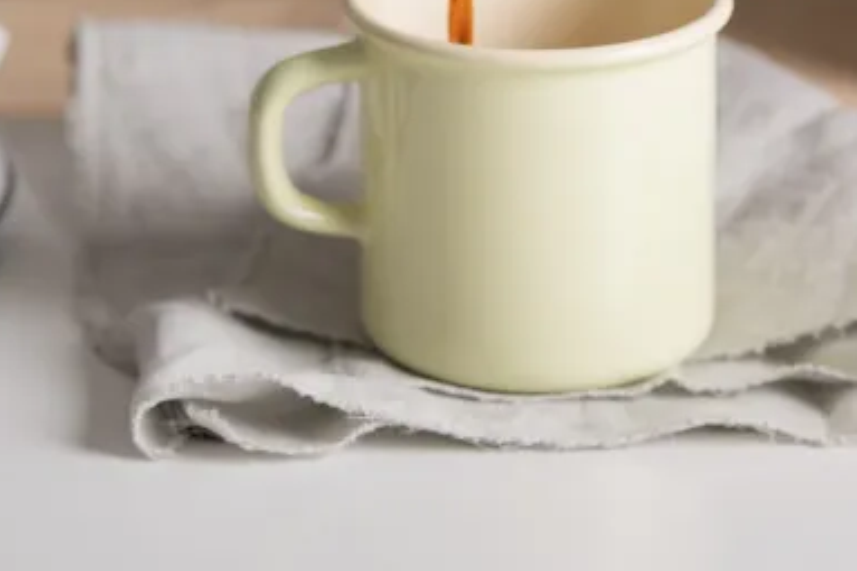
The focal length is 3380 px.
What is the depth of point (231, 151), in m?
0.880
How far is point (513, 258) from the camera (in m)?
0.736
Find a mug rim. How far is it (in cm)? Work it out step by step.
Location: (556, 54)
Endpoints: (350, 14), (735, 5)
Apparent size = √((735 − 350)² + (14 − 5)²) = 385 px
True size ≈ 8.4 cm
Distance = focal length × true size / apparent size = 3380 × 8.4 / 385 = 73.7 cm
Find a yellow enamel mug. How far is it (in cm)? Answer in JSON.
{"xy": [524, 160], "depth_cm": 73.2}
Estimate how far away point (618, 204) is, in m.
0.735
